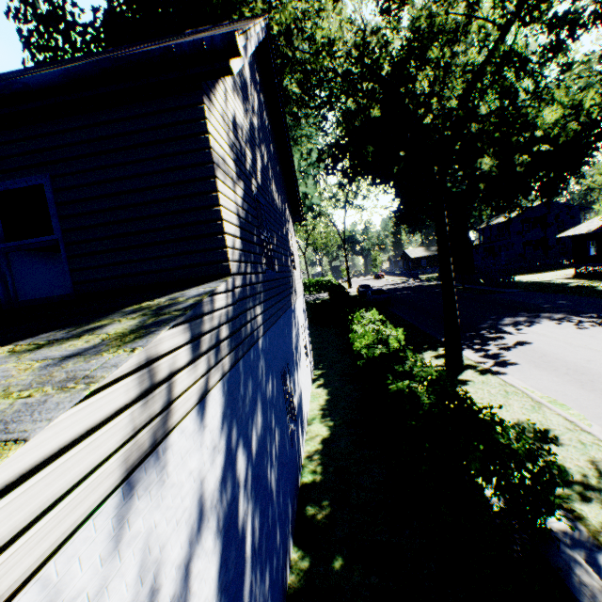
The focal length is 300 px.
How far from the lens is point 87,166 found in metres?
3.69

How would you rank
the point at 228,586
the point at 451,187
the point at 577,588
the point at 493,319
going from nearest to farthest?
1. the point at 228,586
2. the point at 577,588
3. the point at 493,319
4. the point at 451,187

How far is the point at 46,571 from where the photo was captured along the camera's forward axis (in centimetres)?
109

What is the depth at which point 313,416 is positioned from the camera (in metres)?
9.33

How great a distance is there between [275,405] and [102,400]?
387cm

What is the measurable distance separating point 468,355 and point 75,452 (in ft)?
46.7

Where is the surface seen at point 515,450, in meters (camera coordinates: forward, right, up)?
(3.49, 2.49, -1.73)

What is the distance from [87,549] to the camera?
126 centimetres

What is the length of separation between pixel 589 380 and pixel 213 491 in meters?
11.6

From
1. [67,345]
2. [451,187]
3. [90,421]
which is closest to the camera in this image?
[90,421]

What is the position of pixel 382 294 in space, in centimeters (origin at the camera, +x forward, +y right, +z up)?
(3089, 835, 63)

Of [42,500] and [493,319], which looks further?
[493,319]

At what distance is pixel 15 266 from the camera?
11.0 m

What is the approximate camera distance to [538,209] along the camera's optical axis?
153 feet

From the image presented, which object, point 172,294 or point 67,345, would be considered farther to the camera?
point 172,294

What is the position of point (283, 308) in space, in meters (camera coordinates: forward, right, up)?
(7.35, -0.43, -0.20)

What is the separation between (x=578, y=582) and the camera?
3.15 m

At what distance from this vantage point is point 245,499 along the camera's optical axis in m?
3.12

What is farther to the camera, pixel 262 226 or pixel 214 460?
pixel 262 226

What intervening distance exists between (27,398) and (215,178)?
291 centimetres

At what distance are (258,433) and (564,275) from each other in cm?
4375

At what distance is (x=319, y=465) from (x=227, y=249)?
5.66 m

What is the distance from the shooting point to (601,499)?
193 inches
